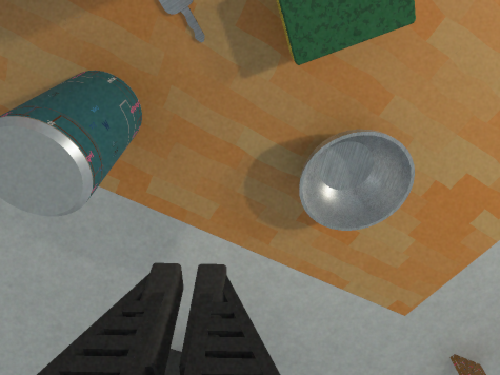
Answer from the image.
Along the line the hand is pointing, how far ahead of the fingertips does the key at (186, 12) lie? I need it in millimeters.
222mm
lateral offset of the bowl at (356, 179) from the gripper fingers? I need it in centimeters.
Right 12.2cm
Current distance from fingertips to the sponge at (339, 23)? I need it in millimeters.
212mm
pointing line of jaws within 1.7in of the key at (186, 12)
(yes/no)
No
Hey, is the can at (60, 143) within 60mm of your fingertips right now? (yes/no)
No
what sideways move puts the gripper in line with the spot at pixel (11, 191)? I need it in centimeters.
Left 12.6cm
